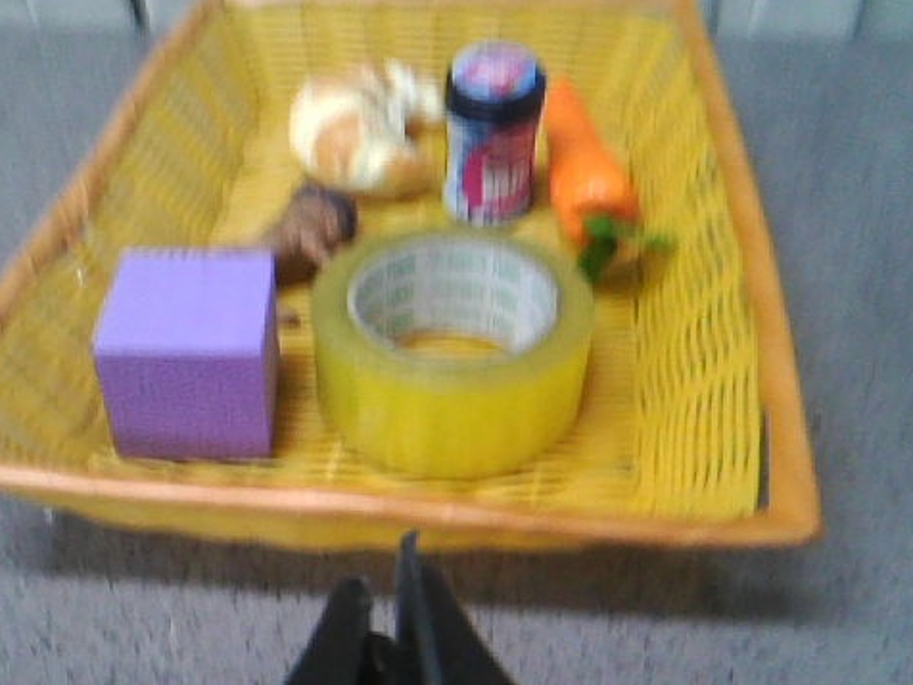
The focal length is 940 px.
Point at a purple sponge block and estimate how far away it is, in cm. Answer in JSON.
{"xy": [185, 338], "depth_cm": 33.2}
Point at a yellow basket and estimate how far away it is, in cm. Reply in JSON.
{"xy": [689, 449], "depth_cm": 33.8}
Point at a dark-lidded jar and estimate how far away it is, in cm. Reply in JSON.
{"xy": [497, 79], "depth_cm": 44.1}
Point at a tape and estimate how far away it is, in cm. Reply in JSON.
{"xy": [424, 415], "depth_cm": 33.7}
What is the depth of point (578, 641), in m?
0.318
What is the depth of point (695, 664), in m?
0.311
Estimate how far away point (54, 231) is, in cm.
40.8
